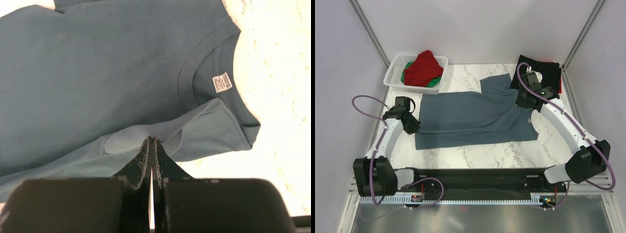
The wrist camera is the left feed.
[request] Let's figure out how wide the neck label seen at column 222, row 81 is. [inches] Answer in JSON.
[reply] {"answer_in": 1.1}
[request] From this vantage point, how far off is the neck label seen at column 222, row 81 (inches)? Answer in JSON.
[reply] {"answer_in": 12.2}
